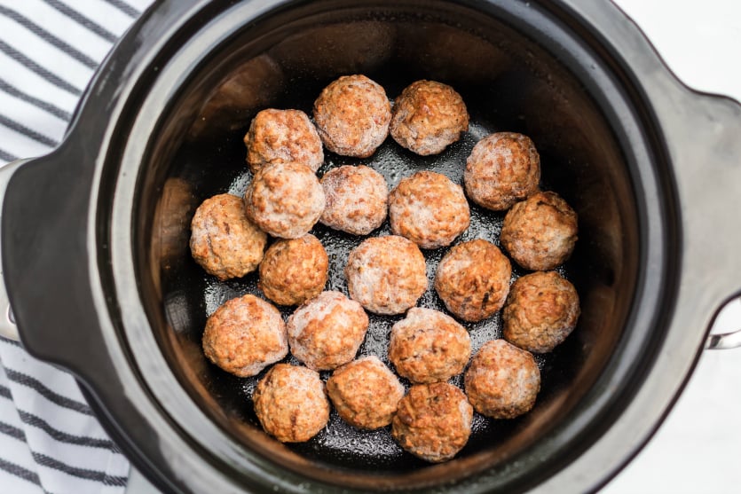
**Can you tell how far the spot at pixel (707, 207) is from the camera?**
Around 0.298 meters.

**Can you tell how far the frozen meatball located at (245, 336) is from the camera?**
Around 0.345 meters.

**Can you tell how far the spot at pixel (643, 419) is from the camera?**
Around 0.292 meters.

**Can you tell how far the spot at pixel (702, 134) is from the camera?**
Around 0.299 meters.

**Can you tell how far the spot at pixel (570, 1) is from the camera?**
Around 0.306 meters.

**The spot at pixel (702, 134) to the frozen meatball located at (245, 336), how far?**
Around 0.173 meters, point to point.

